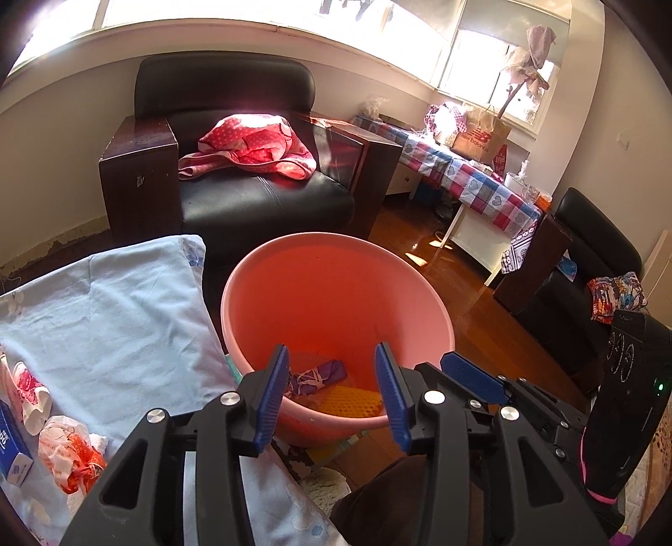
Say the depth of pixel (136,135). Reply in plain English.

Estimated at 43.3 cm.

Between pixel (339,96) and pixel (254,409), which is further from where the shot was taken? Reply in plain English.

pixel (339,96)

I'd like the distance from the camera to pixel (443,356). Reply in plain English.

Looks like 17.9 cm.

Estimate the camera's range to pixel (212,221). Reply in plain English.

Approximately 57.8 cm.

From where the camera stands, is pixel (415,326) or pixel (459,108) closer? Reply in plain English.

It looks like pixel (415,326) is nearer.

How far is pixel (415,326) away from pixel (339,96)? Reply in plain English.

It comes to 158.7 cm.

